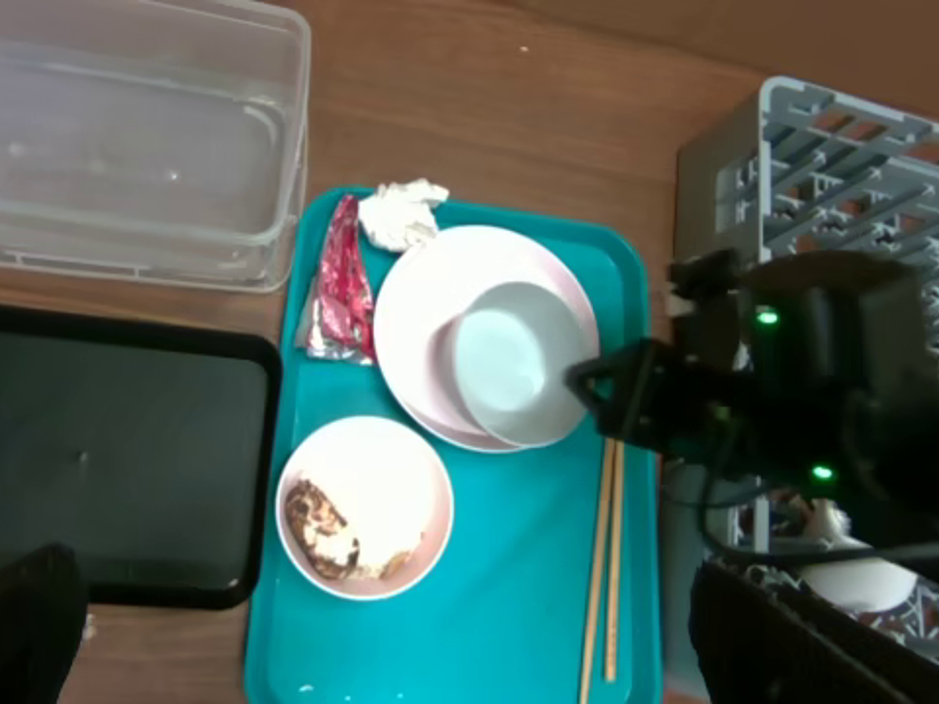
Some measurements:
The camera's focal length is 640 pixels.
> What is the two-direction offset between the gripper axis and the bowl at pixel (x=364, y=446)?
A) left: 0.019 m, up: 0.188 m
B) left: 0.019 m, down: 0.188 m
B) left: 0.019 m, down: 0.188 m
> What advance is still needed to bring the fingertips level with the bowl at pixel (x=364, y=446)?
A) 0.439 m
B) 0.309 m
B) 0.309 m
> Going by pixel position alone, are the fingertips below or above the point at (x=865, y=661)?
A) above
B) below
A) above
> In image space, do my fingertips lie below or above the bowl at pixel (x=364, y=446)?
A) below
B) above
A) below
